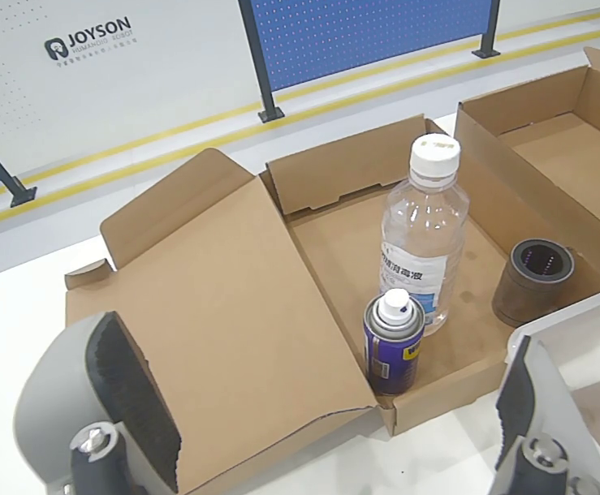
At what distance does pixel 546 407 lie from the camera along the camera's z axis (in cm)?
8.6

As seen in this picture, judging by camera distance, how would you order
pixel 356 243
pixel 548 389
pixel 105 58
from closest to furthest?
pixel 548 389, pixel 356 243, pixel 105 58

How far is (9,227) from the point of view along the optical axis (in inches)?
83.65

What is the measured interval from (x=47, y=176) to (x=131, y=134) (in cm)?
54.6

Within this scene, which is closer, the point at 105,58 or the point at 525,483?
the point at 525,483

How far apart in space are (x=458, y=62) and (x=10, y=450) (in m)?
2.838

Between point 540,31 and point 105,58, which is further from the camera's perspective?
point 540,31

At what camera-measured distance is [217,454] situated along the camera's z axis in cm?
27.4

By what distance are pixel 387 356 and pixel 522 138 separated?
1.432 feet

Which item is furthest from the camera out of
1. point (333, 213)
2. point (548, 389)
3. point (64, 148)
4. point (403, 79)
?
point (403, 79)

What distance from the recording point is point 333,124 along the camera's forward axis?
2.270 metres

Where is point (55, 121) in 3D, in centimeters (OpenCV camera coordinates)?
(-126.9, -65.2, 217.2)

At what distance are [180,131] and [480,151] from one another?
2200 mm

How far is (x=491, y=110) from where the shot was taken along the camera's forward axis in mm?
529

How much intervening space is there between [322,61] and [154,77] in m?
0.933

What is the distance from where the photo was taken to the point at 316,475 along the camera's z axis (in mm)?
285

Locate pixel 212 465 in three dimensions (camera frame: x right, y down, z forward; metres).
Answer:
(-0.067, 0.162, 0.271)

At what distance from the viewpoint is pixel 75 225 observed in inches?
79.71

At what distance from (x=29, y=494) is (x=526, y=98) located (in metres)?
0.724

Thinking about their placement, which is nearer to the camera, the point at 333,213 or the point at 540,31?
the point at 333,213

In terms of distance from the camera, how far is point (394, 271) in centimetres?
30.1

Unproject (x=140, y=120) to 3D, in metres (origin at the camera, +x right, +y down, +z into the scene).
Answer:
(-0.874, -0.692, 2.305)

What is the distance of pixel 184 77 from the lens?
2241 mm
